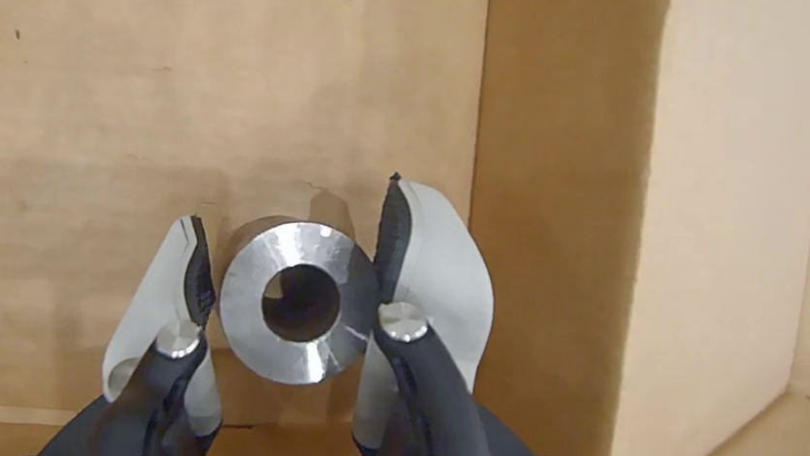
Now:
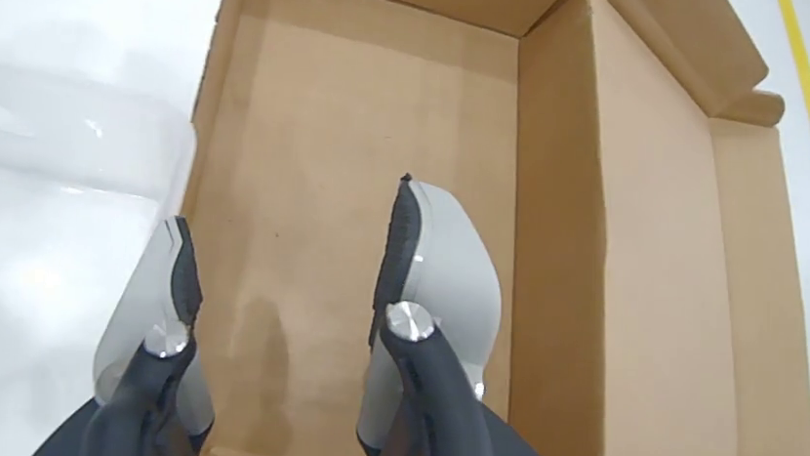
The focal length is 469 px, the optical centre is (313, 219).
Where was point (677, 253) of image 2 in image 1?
[780, 17]
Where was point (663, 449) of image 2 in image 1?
[715, 366]
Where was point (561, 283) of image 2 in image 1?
[562, 83]
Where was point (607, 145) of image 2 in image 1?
out of view
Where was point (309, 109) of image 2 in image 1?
out of view
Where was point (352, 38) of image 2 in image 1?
out of view
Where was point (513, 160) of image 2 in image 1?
out of view
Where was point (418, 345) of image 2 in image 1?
on the gripper
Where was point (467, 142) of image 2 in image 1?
out of view
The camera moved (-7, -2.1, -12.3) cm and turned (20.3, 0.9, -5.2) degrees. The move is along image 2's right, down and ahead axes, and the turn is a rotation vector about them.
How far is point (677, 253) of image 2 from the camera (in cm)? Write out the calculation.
In image 1: (780, 17)
Lens distortion: too large to triangulate
Estimated depth ≈ 28.4 cm
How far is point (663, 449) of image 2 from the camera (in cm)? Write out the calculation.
In image 1: (715, 366)
Lens distortion: too large to triangulate
Estimated depth ≈ 23.7 cm
